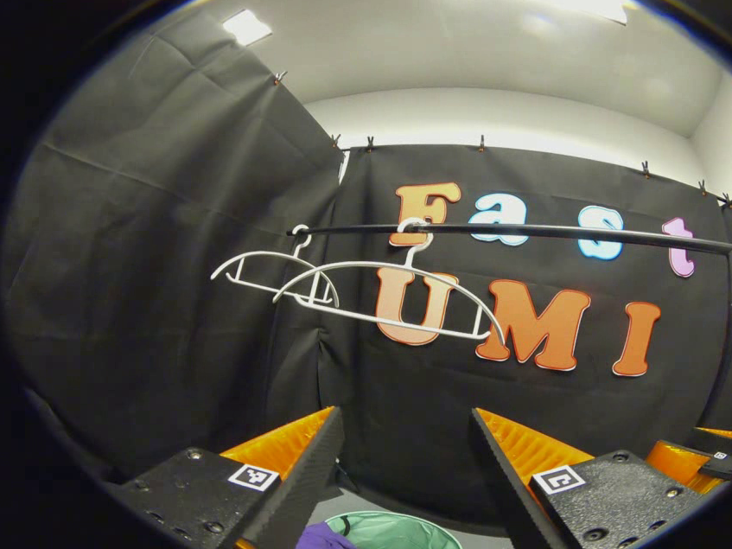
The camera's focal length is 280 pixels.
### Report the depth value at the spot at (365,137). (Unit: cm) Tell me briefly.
The estimated depth of the spot at (365,137) from the camera is 139 cm.

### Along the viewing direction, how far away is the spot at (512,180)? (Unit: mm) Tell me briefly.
The range from the camera to the spot at (512,180) is 949 mm.

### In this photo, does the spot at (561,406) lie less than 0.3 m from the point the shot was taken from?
Nope.

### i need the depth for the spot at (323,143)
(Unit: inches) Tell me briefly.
Looking through the camera, the spot at (323,143) is about 47 in away.

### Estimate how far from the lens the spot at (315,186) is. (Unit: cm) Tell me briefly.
From the viewpoint of this photo, the spot at (315,186) is 122 cm away.

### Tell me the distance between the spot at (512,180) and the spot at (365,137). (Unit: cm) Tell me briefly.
Measured in 3D, the distance from the spot at (512,180) to the spot at (365,137) is 87 cm.

